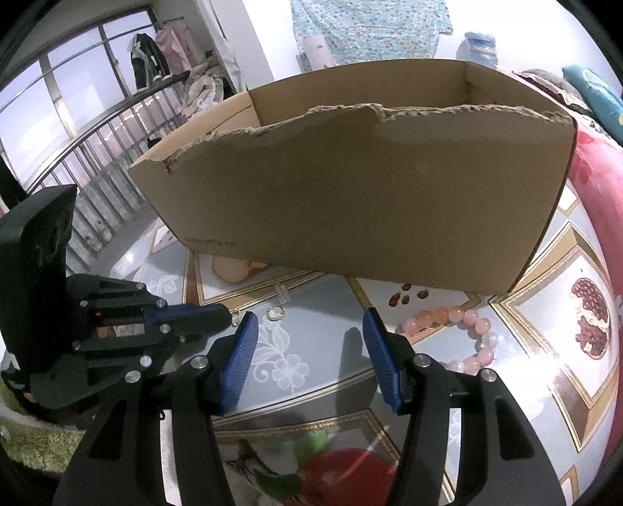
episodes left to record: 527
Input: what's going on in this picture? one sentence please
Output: a gripper with blue-tipped fingers is held over a patterned table with an open cardboard box, a beaded bracelet and a pair of small hoop-like pieces of jewelry on it, with a balcony railing in the background.
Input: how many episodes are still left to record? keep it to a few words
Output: 527 episodes
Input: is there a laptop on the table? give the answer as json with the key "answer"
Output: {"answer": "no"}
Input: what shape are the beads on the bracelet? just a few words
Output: small and round
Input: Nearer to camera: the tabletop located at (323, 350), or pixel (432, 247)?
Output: pixel (432, 247)
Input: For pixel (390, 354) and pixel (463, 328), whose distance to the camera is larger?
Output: pixel (463, 328)
